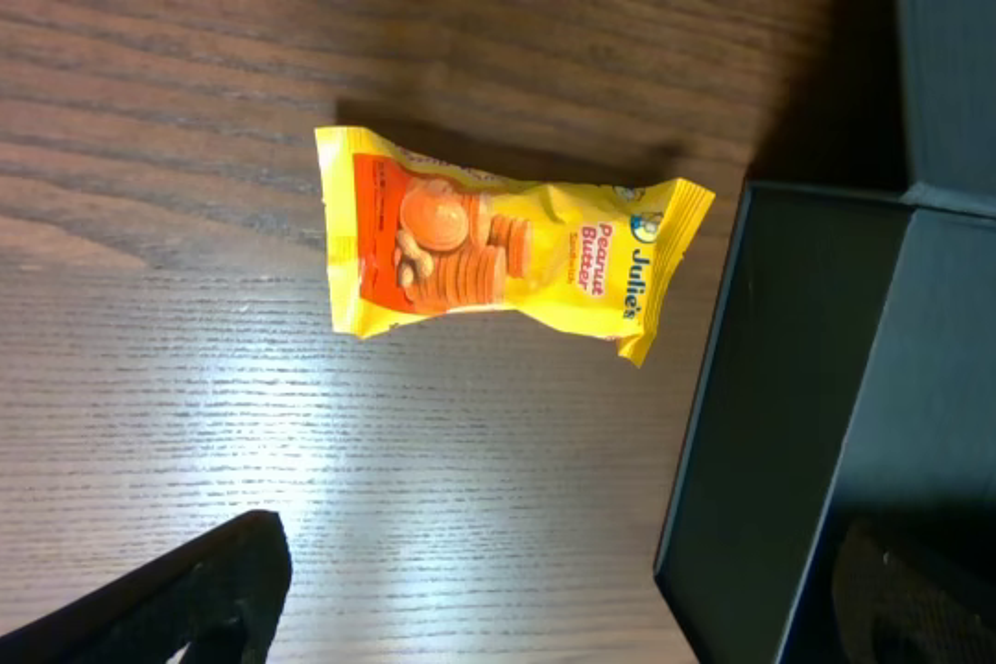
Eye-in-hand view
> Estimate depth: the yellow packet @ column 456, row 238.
~180 mm.
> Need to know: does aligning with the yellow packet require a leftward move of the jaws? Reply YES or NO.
YES.
